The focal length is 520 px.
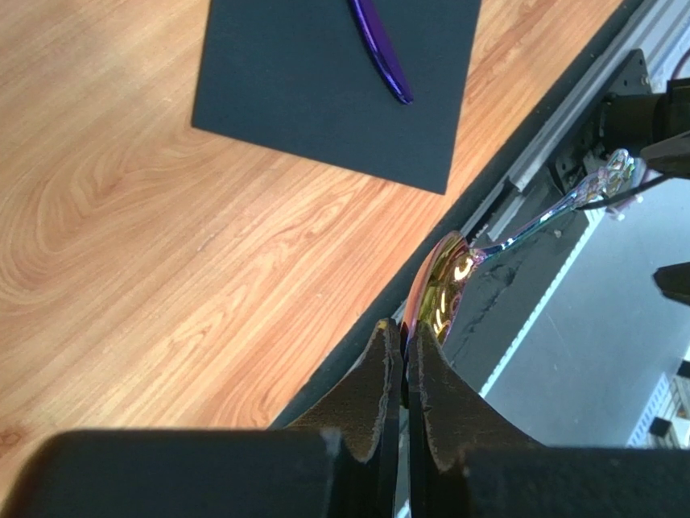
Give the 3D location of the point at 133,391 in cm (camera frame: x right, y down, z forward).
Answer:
(-11.2, 7.2, 29.4)

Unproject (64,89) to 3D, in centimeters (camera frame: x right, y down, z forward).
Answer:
(-12.7, -7.7, 25.5)

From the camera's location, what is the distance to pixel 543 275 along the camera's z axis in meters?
0.494

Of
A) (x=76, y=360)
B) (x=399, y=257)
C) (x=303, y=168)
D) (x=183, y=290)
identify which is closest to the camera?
(x=76, y=360)

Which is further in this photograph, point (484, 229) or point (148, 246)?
point (484, 229)

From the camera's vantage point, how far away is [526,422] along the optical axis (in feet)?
1.714

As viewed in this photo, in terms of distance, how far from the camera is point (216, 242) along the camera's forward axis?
0.308 m

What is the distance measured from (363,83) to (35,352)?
0.789ft

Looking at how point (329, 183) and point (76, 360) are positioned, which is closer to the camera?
point (76, 360)

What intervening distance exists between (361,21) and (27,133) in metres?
0.197

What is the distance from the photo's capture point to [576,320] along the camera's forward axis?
548 millimetres

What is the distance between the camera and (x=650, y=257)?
638 mm

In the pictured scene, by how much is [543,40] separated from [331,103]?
9.30 inches

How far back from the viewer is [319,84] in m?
0.329

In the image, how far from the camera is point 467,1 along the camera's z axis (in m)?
0.389

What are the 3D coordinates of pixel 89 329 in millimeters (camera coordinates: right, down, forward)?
(-127, 36, 278)

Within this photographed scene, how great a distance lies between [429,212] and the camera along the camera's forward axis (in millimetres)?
402

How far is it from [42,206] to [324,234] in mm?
155

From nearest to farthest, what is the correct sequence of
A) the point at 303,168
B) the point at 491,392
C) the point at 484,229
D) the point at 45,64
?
the point at 45,64 < the point at 303,168 < the point at 484,229 < the point at 491,392

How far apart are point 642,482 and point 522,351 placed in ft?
1.631

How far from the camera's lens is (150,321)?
0.964ft

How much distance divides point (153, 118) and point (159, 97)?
0.011m
